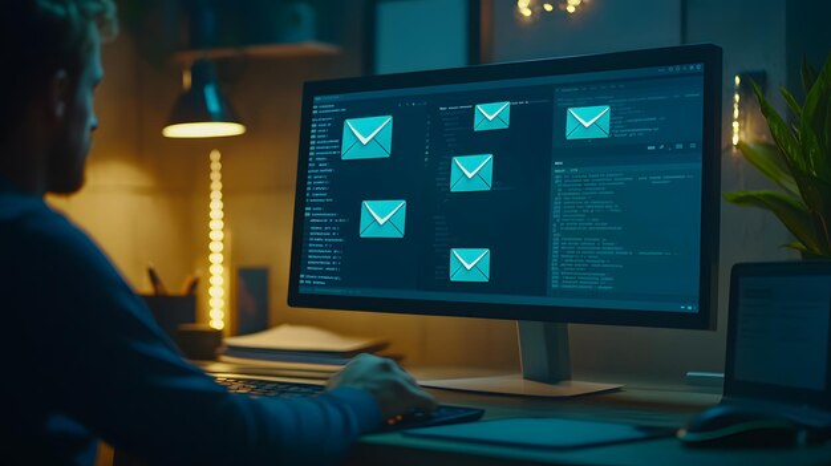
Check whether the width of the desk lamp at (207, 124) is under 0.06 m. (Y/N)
N
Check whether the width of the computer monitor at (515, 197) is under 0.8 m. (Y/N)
Y
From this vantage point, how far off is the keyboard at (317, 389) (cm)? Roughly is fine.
roughly 222 cm
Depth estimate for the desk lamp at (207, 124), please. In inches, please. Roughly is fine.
roughly 118 in
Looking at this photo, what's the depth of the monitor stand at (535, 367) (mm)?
roughly 2498 mm
